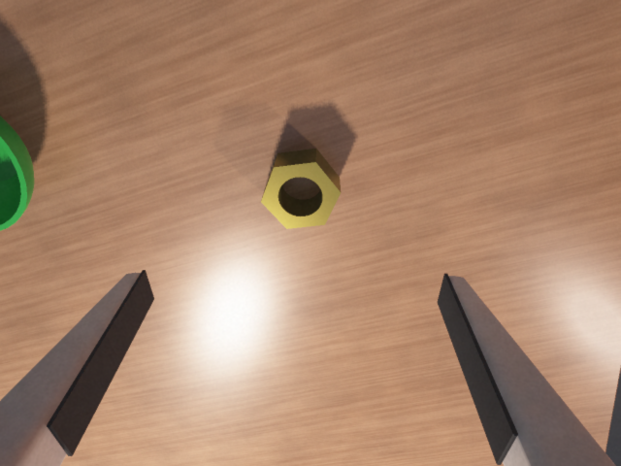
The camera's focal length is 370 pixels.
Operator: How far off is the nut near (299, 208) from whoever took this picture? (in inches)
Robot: 8.6 inches
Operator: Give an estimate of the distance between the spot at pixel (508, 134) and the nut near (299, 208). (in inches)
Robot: 4.8 inches
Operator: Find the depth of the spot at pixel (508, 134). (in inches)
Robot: 8.0 inches
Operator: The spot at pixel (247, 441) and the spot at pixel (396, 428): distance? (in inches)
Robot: 5.9 inches
